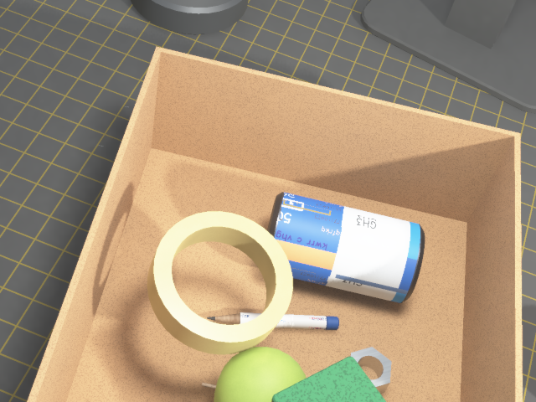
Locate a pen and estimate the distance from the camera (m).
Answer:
(286,321), 0.736 m

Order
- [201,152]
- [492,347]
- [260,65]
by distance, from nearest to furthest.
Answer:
[492,347] → [201,152] → [260,65]

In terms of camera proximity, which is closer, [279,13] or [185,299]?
[185,299]

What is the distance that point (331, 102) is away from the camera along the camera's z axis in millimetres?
756

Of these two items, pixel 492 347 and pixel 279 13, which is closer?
pixel 492 347

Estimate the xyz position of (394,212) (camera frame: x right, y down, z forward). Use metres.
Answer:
(0.113, 0.010, 0.836)

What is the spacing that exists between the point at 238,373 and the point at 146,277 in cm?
14.7

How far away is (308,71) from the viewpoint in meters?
0.933

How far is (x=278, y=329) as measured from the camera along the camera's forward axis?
2.434 feet

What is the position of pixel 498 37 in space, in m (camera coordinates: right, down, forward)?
(0.246, -0.174, 0.999)

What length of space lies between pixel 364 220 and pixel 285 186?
11.6 centimetres

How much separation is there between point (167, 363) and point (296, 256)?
5.05 inches

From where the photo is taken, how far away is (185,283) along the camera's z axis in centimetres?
75.4

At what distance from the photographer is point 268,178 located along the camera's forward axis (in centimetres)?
83.6

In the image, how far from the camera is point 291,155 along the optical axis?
812 millimetres

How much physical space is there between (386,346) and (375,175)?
0.153 metres

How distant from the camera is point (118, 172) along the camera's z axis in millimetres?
667

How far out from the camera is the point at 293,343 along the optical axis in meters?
0.736
